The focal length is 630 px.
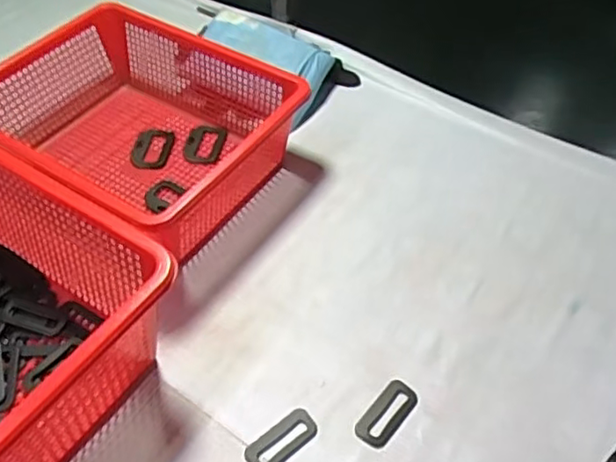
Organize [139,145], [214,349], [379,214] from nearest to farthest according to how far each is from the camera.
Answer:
[214,349] < [379,214] < [139,145]

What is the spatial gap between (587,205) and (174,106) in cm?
48.4

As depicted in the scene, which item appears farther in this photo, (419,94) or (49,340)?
(419,94)

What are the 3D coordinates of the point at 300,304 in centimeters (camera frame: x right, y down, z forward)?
(-0.6, 6.8, 58.4)

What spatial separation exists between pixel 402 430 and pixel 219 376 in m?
0.16

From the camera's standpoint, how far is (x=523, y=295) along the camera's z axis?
599mm

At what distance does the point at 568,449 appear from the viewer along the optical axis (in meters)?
0.50

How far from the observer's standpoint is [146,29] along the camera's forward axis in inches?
28.60

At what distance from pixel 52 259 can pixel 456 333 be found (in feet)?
1.25

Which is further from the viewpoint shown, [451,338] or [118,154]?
[118,154]

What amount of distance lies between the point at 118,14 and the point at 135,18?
0.02m

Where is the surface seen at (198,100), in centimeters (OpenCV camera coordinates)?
(-13.2, -15.6, 75.7)

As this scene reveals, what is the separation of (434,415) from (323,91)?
426mm

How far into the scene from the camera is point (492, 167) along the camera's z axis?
0.71 metres

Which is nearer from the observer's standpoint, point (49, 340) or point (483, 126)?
point (49, 340)

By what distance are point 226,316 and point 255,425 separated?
0.356ft

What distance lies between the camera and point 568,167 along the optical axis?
27.91 inches

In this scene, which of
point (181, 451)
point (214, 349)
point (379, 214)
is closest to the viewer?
point (181, 451)

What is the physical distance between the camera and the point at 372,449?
1.631 ft

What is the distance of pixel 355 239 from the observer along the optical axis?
24.85 inches

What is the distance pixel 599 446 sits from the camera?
0.50 meters

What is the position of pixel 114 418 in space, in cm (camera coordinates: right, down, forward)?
(-15.9, 15.4, 51.9)

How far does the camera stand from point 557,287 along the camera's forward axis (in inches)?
23.82
